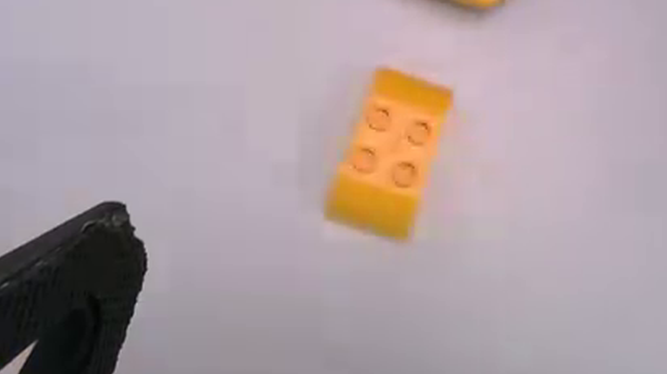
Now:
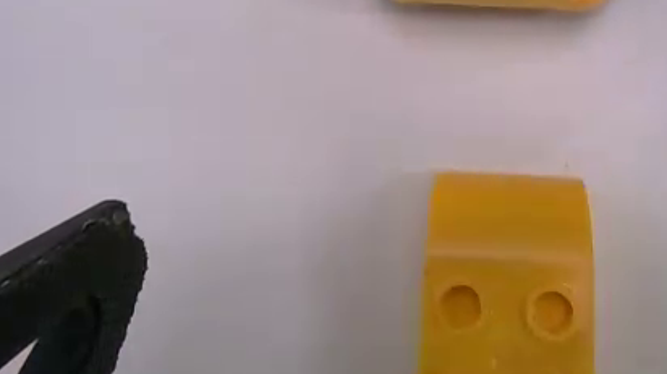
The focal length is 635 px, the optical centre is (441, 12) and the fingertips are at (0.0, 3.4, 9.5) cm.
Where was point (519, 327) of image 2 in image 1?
[403, 134]
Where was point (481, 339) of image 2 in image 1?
[385, 135]
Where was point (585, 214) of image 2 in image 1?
[449, 102]
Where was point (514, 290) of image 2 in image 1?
[405, 120]
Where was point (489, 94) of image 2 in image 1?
[421, 39]
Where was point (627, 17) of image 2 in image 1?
[502, 20]
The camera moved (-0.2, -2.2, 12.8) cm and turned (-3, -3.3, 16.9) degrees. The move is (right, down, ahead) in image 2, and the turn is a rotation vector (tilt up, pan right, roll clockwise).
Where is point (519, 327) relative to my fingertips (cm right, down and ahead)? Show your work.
In image 1: (403, 134)
Lens distortion: small
Corrected for the turn = (403, 134) rotated by (3, 3.3, -16.9) degrees = (471, 101)
Disparity in y = 101 - 327 = -226 px
Pixels from centre = 101 - 12 = 89 px
Depth = (focal length · move down - pixels from centre · move ahead) / disparity = (635 · (-2.2) - 89 · 12.8) / (-226) = (-1397 - 1139.2) / (-226) = -2536.2 / (-226) = 11.2 cm
Right of the camera = (x - centre x) · depth / focal length = (519 - 441) · 11.2 / 635 = 1.4 cm
Down from the camera = (y - centre y) · depth / focal length = (327 - 12) · 11.2 / 635 = 5.6 cm
Offset = (right, down, depth) - fingertips = (1.4, 5.6, 11.2) - (0.0, 3.4, 9.5) = (1.4, 2.2, 1.7) cm
Is that point where the fingertips would close? no
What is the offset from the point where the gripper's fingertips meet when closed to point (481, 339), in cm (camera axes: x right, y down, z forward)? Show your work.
In image 1: (385, 135)
Lens distortion: small
Corrected for the turn = (385, 135) rotated by (3, 3.3, -16.9) degrees = (454, 107)
Disparity in y = 107 - 339 = -232 px
Pixels from centre = 107 - 12 = 95 px
Depth = (focal length · move down - pixels from centre · move ahead) / disparity = (635 · (-2.2) - 95 · 12.8) / (-232) = (-1397 - 1216) / (-232) = -2613 / (-232) = 11.3 cm
Right of the camera = (x - centre x) · depth / focal length = (481 - 441) · 11.3 / 635 = 0.7 cm
Down from the camera = (y - centre y) · depth / focal length = (339 - 12) · 11.3 / 635 = 5.8 cm
Offset = (right, down, depth) - fingertips = (0.7, 5.8, 11.3) - (0.0, 3.4, 9.5) = (0.7, 2.4, 1.8) cm
Is that point where the fingertips would close? no
